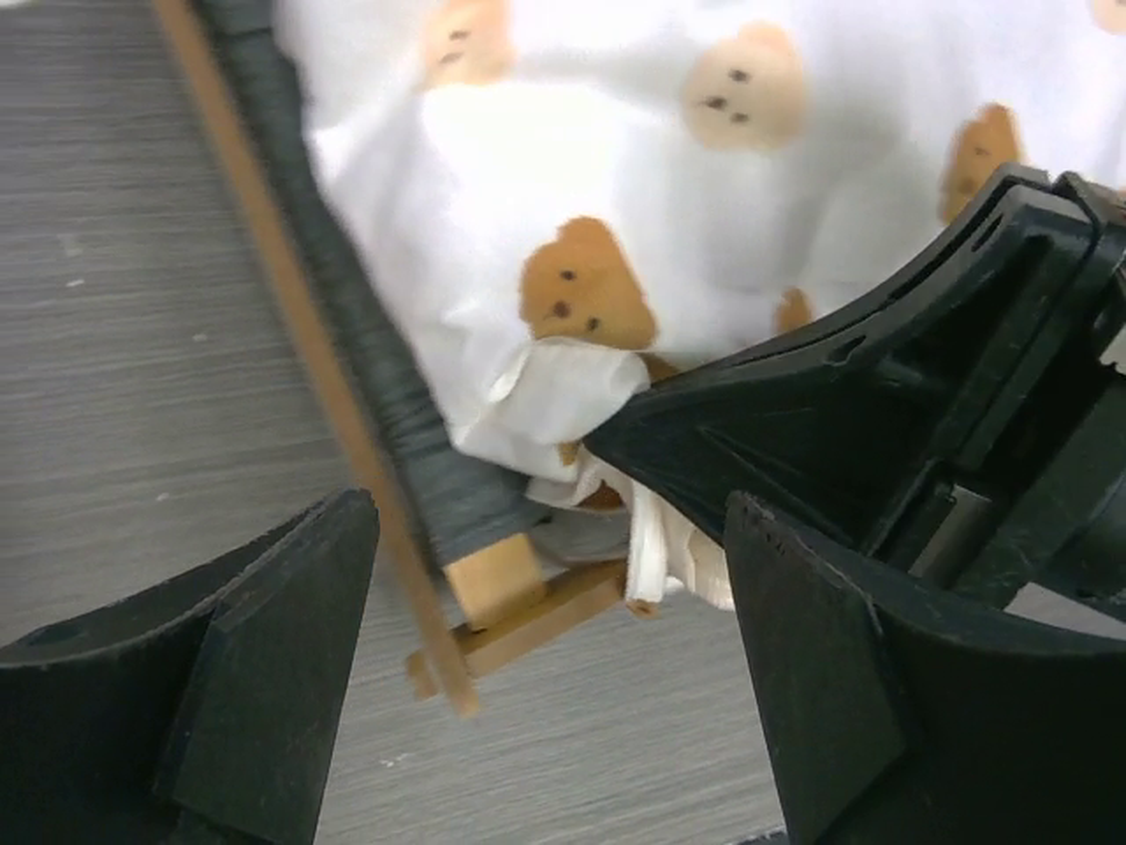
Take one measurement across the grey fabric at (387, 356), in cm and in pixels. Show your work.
Physical span ≈ 19.9 cm
Endpoints: (211, 41), (492, 542)
Span in the image = √((492 − 211)² + (542 − 41)²) = 574 px
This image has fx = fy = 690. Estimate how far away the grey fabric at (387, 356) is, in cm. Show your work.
Distance from the camera = focal length × physical span ÷ span in the image = 690 × 19.9 ÷ 574 = 23.9 cm
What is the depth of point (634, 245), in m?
0.18
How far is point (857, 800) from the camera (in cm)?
8.6
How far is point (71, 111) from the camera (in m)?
0.31
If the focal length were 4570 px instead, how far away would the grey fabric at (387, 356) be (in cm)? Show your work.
Distance from the camera = focal length × physical span ÷ span in the image = 4570 × 19.9 ÷ 574 = 158.4 cm
